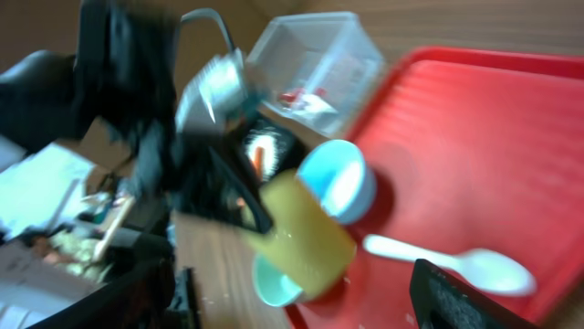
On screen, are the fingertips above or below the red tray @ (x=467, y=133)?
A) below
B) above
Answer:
A
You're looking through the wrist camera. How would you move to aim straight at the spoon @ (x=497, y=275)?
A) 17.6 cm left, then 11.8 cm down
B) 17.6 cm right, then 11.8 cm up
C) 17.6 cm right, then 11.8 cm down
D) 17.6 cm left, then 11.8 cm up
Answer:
C
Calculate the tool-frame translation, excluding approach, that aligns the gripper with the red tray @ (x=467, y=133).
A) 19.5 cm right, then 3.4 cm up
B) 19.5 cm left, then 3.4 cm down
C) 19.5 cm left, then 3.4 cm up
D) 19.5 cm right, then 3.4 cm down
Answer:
D
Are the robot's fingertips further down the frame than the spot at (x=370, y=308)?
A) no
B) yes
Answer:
A
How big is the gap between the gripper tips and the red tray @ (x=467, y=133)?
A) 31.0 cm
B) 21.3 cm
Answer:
A
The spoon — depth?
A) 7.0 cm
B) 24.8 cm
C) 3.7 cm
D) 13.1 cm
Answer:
B
